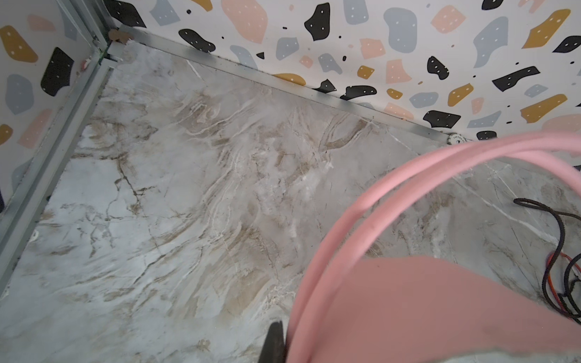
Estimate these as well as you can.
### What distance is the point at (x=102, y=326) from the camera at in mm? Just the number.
224

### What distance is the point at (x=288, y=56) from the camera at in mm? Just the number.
355

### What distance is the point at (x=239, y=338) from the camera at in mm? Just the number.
240

